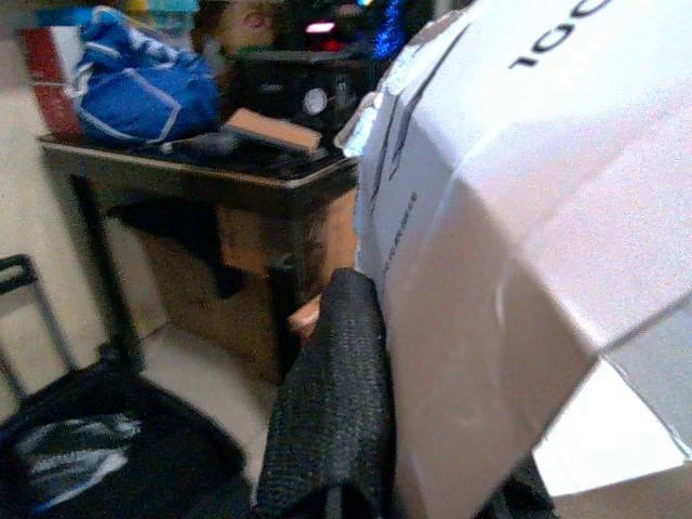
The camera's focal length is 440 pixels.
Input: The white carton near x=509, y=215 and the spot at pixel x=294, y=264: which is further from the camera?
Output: The spot at pixel x=294, y=264
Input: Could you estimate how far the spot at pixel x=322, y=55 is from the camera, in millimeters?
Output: Approximately 939 mm
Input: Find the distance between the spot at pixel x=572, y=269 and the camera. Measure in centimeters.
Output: Approximately 4.9 cm
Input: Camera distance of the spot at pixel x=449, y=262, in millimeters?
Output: Approximately 66 mm
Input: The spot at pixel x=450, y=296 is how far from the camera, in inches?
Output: Approximately 2.6 in
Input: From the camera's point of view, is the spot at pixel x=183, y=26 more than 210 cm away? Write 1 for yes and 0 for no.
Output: 0
